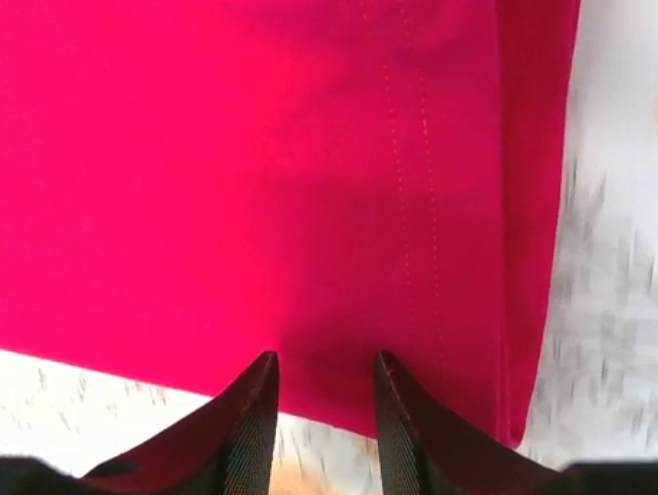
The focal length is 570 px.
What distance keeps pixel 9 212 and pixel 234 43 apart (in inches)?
3.77

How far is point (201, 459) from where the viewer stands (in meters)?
0.076

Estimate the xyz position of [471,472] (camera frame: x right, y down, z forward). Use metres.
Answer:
(0.018, 0.029, 0.070)

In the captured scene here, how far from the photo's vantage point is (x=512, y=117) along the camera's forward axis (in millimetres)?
120

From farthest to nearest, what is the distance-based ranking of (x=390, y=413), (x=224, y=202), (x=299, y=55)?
1. (x=224, y=202)
2. (x=299, y=55)
3. (x=390, y=413)

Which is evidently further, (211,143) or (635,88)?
(211,143)

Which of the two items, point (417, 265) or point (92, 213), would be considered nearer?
point (417, 265)

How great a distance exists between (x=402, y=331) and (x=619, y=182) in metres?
0.062

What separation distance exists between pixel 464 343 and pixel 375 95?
64mm

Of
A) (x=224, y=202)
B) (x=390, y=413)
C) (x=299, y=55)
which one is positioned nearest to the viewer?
(x=390, y=413)

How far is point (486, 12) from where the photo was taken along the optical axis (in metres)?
0.115

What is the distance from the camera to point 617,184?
0.117 meters

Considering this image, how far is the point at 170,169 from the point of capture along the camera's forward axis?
15.3cm

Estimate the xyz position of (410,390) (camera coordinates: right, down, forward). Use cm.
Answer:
(1.6, 2.9, 11.2)

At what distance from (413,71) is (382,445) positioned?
81 mm

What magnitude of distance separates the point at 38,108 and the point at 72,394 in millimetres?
102

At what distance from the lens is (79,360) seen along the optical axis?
0.625 ft

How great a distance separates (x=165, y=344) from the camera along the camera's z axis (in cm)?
17.6

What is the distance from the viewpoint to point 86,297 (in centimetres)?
17.9

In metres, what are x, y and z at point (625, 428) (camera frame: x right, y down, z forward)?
(0.072, 0.044, 0.133)

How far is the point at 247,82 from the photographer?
0.448 feet

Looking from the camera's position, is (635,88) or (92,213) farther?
(92,213)
